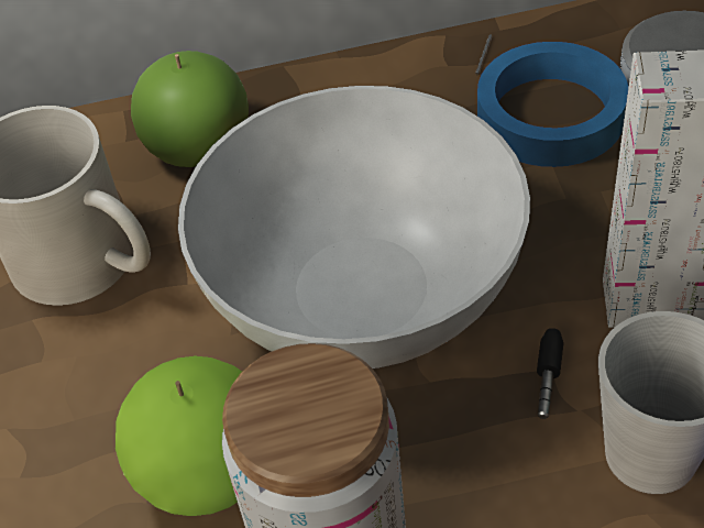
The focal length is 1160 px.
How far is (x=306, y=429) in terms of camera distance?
476 mm

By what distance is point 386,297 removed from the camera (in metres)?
0.704

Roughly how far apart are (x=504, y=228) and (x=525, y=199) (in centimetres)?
3.6

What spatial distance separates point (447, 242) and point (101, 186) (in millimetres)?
212

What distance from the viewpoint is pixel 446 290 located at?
699mm

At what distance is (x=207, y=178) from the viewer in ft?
2.266

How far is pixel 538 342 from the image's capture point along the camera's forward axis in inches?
26.74

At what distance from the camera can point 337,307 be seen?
702 mm

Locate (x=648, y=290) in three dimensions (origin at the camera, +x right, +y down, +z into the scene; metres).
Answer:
(0.165, 0.015, 0.654)

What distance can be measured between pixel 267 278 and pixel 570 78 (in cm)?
27.0

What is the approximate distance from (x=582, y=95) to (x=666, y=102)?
268mm

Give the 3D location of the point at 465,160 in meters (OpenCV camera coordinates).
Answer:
(0.069, -0.063, 0.710)

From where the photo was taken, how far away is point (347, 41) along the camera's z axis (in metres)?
1.293

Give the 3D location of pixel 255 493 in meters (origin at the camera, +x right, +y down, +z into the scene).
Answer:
(-0.040, 0.095, 0.479)

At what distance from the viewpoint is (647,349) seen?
0.601 m

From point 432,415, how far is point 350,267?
11.7 centimetres

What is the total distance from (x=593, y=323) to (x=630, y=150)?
0.444 ft

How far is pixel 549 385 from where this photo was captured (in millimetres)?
648
